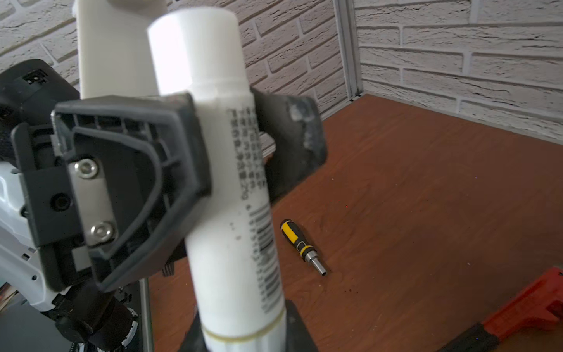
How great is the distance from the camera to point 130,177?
3.36 inches

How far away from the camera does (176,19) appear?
2.08 inches

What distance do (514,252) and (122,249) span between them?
1.519 feet

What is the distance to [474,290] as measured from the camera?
14.09 inches

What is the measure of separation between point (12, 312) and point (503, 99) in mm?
1114

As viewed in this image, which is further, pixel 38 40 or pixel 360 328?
pixel 38 40

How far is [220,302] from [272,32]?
0.700 metres

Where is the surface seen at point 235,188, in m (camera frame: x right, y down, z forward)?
(-0.011, 0.003, 0.060)

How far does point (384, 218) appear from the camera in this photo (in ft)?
1.535

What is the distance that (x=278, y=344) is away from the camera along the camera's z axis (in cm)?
7.2

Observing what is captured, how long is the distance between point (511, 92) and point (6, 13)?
3.019ft

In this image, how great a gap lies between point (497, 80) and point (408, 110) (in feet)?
0.538

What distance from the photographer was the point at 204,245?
0.203 ft

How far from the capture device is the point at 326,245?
0.456 m

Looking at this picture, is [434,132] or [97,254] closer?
[97,254]

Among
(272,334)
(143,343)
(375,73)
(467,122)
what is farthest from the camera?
(375,73)

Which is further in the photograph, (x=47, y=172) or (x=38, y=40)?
(x=38, y=40)

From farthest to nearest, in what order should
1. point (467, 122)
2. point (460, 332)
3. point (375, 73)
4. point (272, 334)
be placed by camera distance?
1. point (375, 73)
2. point (467, 122)
3. point (460, 332)
4. point (272, 334)

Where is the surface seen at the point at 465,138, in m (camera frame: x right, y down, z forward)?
(0.344, -0.068, 0.552)

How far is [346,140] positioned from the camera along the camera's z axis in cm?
65.6

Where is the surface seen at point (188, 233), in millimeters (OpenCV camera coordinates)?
(-24, 14, 64)

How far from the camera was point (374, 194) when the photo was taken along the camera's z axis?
0.511 m

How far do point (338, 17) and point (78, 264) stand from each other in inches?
31.80
